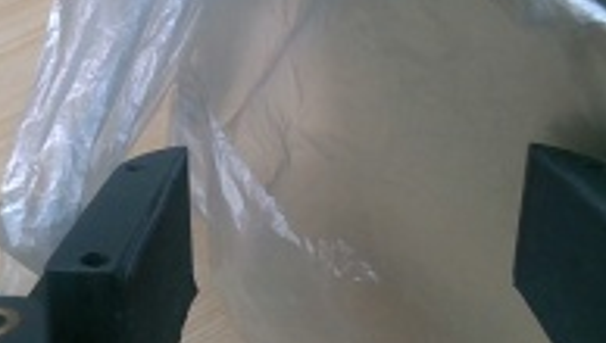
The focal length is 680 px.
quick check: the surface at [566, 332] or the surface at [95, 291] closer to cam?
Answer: the surface at [95, 291]
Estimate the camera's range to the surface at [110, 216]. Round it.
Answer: 8 cm
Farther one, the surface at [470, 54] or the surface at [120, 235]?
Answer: the surface at [470, 54]
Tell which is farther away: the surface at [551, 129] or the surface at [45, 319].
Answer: the surface at [551, 129]
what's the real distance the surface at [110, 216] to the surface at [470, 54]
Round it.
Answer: 5 cm
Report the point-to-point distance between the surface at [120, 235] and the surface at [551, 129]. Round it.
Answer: 6 cm
